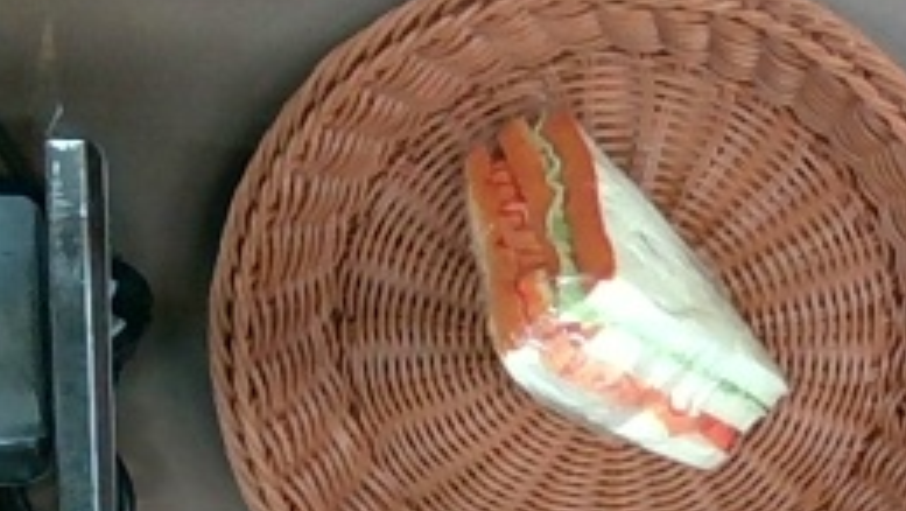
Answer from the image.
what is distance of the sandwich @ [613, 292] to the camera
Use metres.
The camera is separated from the sandwich @ [613, 292] by 0.404 metres.
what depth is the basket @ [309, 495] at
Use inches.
The basket @ [309, 495] lies at roughly 20.6 inches from the camera.
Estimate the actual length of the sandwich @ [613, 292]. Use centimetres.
The estimated length of the sandwich @ [613, 292] is 14.6 centimetres.
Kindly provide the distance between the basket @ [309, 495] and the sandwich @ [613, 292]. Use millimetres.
distance from the basket @ [309, 495] to the sandwich @ [613, 292] is roughly 187 millimetres
